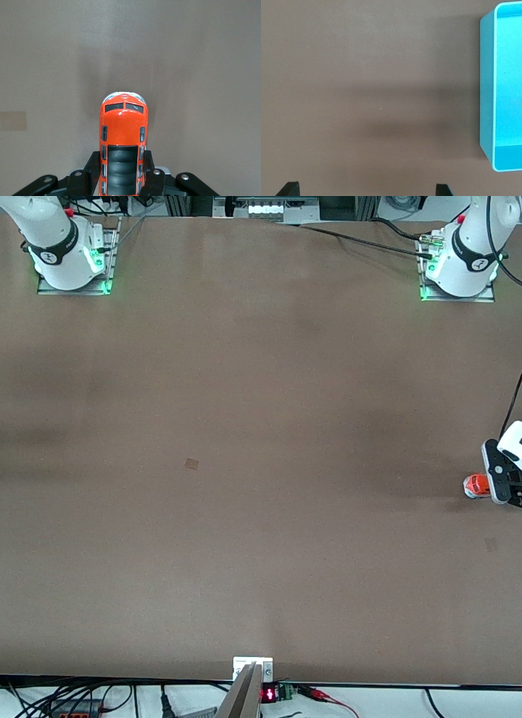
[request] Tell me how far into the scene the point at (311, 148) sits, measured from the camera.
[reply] 56.9 cm.
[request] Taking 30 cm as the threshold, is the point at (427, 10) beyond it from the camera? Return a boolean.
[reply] True
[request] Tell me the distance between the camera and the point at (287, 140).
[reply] 56.6 cm.
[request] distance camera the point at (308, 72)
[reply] 53.6 cm.
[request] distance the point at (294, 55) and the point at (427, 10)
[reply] 31.6 cm.
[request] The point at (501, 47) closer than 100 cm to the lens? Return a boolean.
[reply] True
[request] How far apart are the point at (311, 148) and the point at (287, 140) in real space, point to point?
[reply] 6.2 cm.
